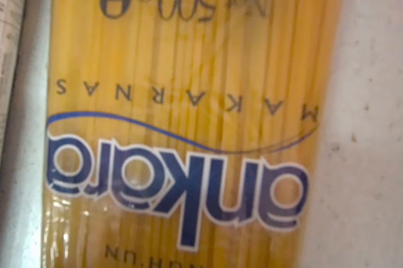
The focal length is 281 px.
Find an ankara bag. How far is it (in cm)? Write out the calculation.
Location: (173, 112)
Edge pixels: (45, 139), (316, 151)
Size in the image = √((316 - 45)² + (151 - 139)²) = 271 px
Physical size ≈ 7.5 cm
Depth = focal length · physical size / size in the image = 281 · 7.5 / 271 = 7.8 cm
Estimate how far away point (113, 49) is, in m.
0.08
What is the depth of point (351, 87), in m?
0.09
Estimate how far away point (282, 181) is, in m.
0.07
